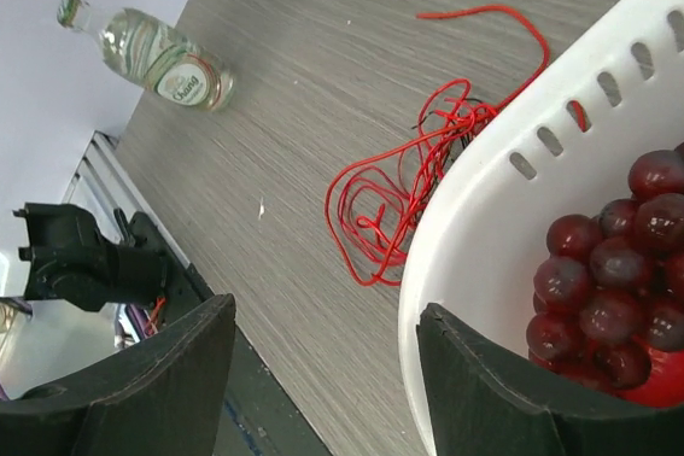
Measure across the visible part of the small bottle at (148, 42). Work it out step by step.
Real size ≈ 6.2 cm
Edge pixels: (130, 79), (160, 20)
Size in the image = √((160 − 130)² + (79 − 20)²) = 66 px
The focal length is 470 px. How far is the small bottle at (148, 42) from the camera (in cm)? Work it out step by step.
Distance = focal length × real size ÷ size in the image = 470 × 6.2 ÷ 66 = 44.2 cm
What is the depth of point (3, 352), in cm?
77.9
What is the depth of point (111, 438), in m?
0.067
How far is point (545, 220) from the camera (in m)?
0.189
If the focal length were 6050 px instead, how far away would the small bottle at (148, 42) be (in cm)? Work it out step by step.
Distance = focal length × real size ÷ size in the image = 6050 × 6.2 ÷ 66 = 568.3 cm
